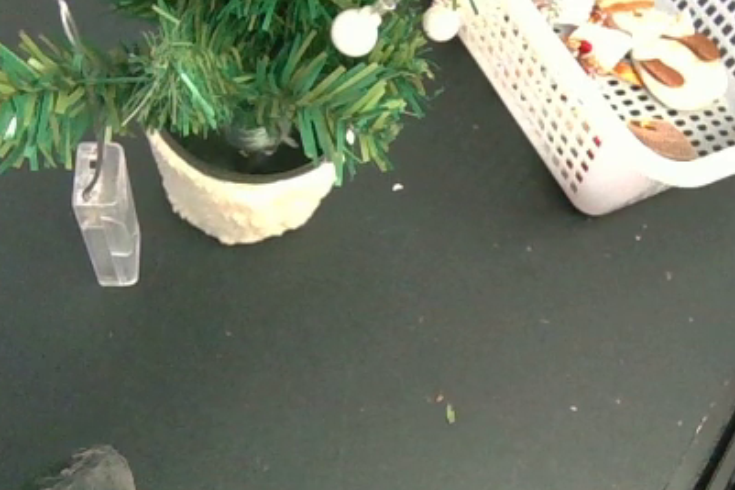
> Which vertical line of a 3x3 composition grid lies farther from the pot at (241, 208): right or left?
right
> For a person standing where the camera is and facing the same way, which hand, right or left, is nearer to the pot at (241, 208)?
left
